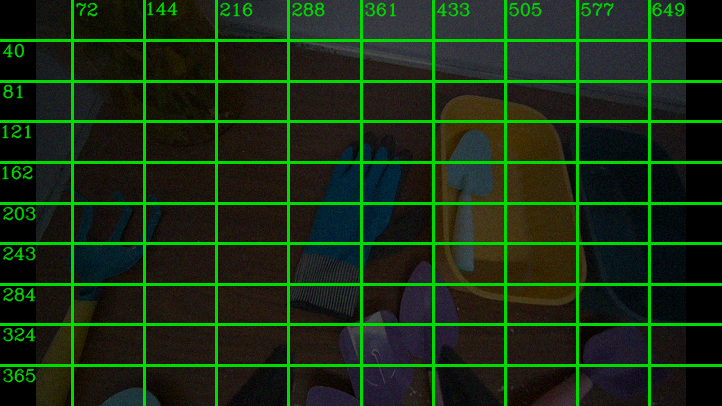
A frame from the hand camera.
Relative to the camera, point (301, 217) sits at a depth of 11.8 inches.
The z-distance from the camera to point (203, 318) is 9.9 inches.
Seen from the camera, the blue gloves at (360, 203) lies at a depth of 11.6 inches.
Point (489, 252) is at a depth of 12.4 inches.
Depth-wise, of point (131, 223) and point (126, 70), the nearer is point (126, 70).
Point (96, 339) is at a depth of 9.3 inches.
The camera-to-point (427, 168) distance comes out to 13.6 inches.
